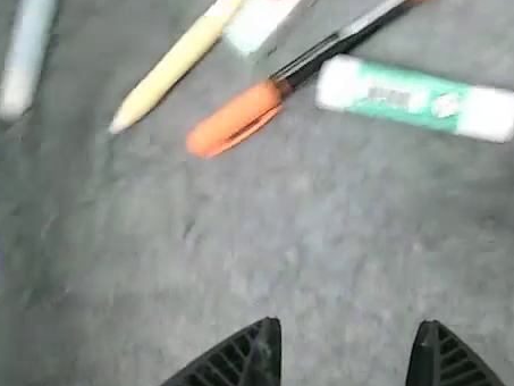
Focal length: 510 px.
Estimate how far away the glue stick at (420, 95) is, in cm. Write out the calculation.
Real span ~ 2.0 cm
Edge pixels: (415, 125), (425, 74)
Span in the image = sqrt((425 - 415)**2 + (125 - 74)**2) = 52 px
Distance from the camera = focal length * real span / span in the image = 510 * 2.0 / 52 = 19.6 cm
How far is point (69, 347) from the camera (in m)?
0.244
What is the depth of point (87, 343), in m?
0.243
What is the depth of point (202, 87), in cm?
23.5
